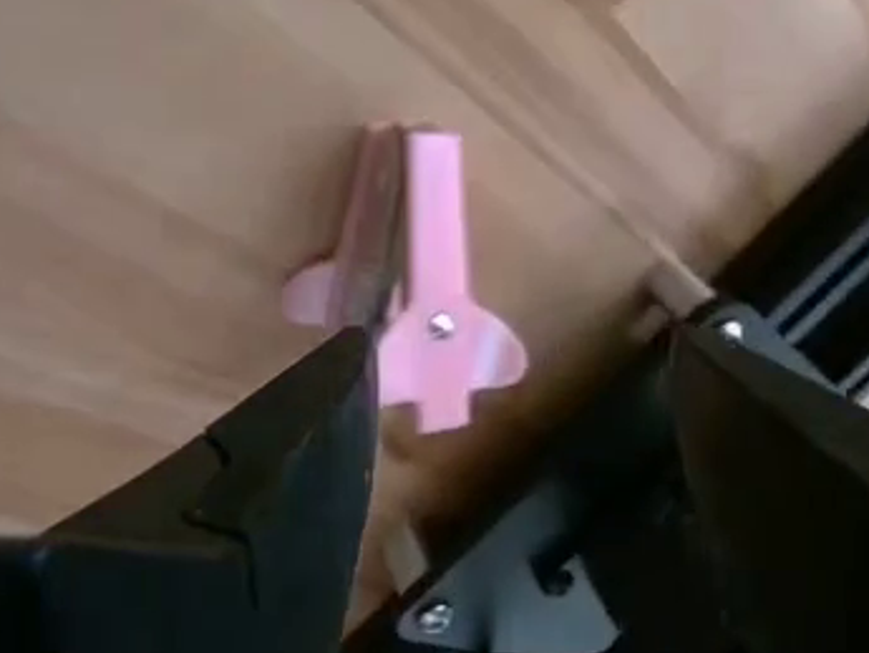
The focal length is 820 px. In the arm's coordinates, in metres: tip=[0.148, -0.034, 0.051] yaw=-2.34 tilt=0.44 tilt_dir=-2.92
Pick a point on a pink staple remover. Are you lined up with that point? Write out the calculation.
Pink staple remover: pixel (419, 283)
Spot straight below the gripper: (419, 175)
Gap right in the image ≈ -0.004 m
Gap up in the image ≈ -0.015 m
Image right, in the arm's axes = (cos(yaw), sin(yaw)) = (cos(-2.34), sin(-2.34)) = (-0.696, -0.718)
Image up, in the arm's axes = (-sin(yaw), cos(yaw)) = (0.718, -0.696)
Move = gap right · image right + gap up · image up = -0.004 · (-0.696, -0.718) + (-0.015) · (0.718, -0.696) = (-0.008, 0.013) m
New position = tip + move = (0.148, -0.034) + (-0.008, 0.013) = (0.140, -0.021) m
Length of the move = √((-0.008)² + 0.013²) = 0.015 m
Lined up (within 0.02 m)? 0.015 < 0.02, so yes
